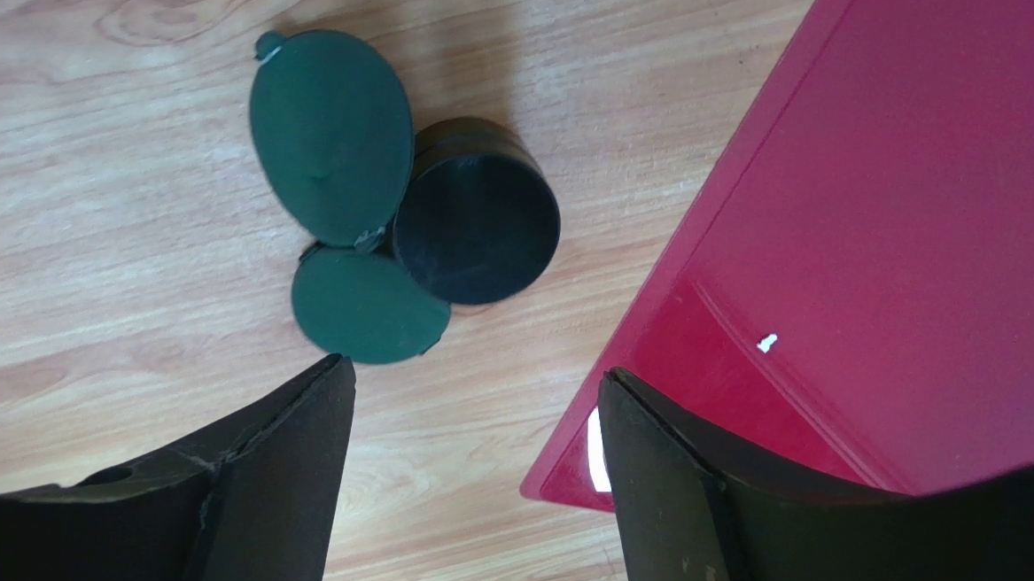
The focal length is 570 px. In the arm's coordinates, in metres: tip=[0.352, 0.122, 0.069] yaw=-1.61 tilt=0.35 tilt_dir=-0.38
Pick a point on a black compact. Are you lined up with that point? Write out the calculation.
Black compact: at (478, 229)
Spot straight below the gripper: (456, 281)
Gap right in the picture: about 0.004 m
Gap up in the picture: about 0.029 m
Picture right, in the arm's axes = (cos(yaw), sin(yaw)) = (cos(-1.61), sin(-1.61)) = (-0.039, -0.999)
Picture up, in the arm's axes = (-sin(yaw), cos(yaw)) = (0.999, -0.039)
Move = gap right * picture right + gap up * picture up = 0.004 * (-0.039, -0.999) + 0.029 * (0.999, -0.039) = (0.029, -0.005) m
Goal = tip + move = (0.352, 0.122) + (0.029, -0.005) = (0.381, 0.117) m
Distance to move = sqrt(0.029^2 + (-0.005)^2) = 0.029 m
Lined up (within 0.02 m)? 0.029 >= 0.02, so no
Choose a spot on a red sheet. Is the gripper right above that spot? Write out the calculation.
Red sheet: at (876, 236)
Spot straight below the gripper: (456, 281)
Gap right in the picture: about 0.153 m
Gap up in the picture: about 0.008 m
Picture right, in the arm's axes = (cos(yaw), sin(yaw)) = (cos(-1.61), sin(-1.61)) = (-0.039, -0.999)
Picture up, in the arm's axes = (-sin(yaw), cos(yaw)) = (0.999, -0.039)
Move = gap right * picture right + gap up * picture up = 0.153 * (-0.039, -0.999) + 0.008 * (0.999, -0.039) = (0.002, -0.153) m
Goal = tip + move = (0.352, 0.122) + (0.002, -0.153) = (0.354, -0.031) m
Distance to move = sqrt(0.002^2 + (-0.153)^2) = 0.153 m
Lined up (within 0.02 m)? 0.153 >= 0.02, so no
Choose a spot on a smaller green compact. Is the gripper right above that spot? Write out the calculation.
Smaller green compact: at (367, 305)
Spot straight below the gripper: (456, 281)
Gap right in the picture: about -0.031 m
Gap up in the picture: about -0.004 m
Picture right, in the arm's axes = (cos(yaw), sin(yaw)) = (cos(-1.61), sin(-1.61)) = (-0.039, -0.999)
Picture up, in the arm's axes = (-sin(yaw), cos(yaw)) = (0.999, -0.039)
Move = gap right * picture right + gap up * picture up = -0.031 * (-0.039, -0.999) + (-0.004) * (0.999, -0.039) = (-0.003, 0.031) m
Goal = tip + move = (0.352, 0.122) + (-0.003, 0.031) = (0.349, 0.153) m
Distance to move = sqrt((-0.003)^2 + 0.031^2) = 0.031 m
Lined up (within 0.02 m)? 0.031 >= 0.02, so no
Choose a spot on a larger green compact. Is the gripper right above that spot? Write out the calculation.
Larger green compact: at (330, 135)
Spot straight below the gripper: (456, 281)
Gap right in the picture: about -0.033 m
Gap up in the picture: about 0.055 m
Picture right, in the arm's axes = (cos(yaw), sin(yaw)) = (cos(-1.61), sin(-1.61)) = (-0.039, -0.999)
Picture up, in the arm's axes = (-sin(yaw), cos(yaw)) = (0.999, -0.039)
Move = gap right * picture right + gap up * picture up = -0.033 * (-0.039, -0.999) + 0.055 * (0.999, -0.039) = (0.056, 0.031) m
Goal = tip + move = (0.352, 0.122) + (0.056, 0.031) = (0.408, 0.153) m
Distance to move = sqrt(0.056^2 + 0.031^2) = 0.064 m
Lined up (within 0.02 m)? 0.064 >= 0.02, so no
